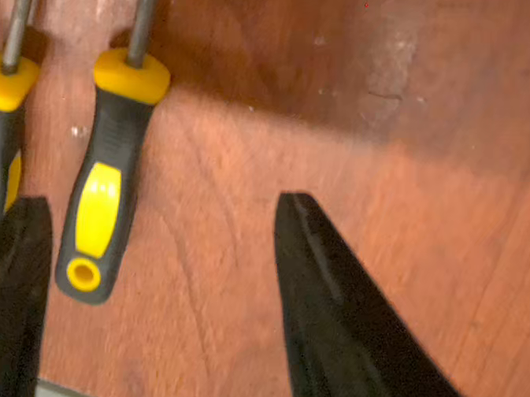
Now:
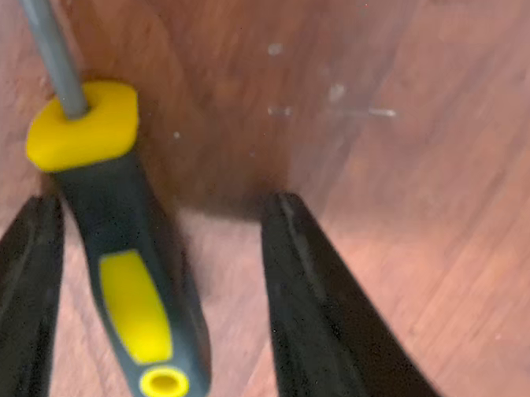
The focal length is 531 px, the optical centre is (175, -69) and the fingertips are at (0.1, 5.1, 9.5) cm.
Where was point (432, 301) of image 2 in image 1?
[488, 291]
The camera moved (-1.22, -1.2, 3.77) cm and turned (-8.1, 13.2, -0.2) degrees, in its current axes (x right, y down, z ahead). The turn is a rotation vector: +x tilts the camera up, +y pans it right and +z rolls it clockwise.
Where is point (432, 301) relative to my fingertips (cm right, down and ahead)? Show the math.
In image 1: (488, 291)
Lens distortion: small
Corrected for the turn = (488, 291) rotated by (8.1, -13.2, 0.2) degrees = (323, 164)
Disparity in y = 164 − 301 = -137 px
Pixels from centre = 164 − (-69) = 233 px
Depth = (focal length × move down − pixels from centre × move ahead) / disparity = (531 × (-1.2) − 233 × 3.77) / (-137) = (-637.2 − 878.41) / (-137) = -1515.61 / (-137) = 11.1 cm
Right of the camera ≈ 5.4 cm
Down from the camera ≈ 7.2 cm
Offset = (right, down, depth) − fingertips = (5.4, 7.2, 11.1) − (0.1, 5.1, 9.5) = (5.3, 2.1, 1.6) cm
Between the fingers? no
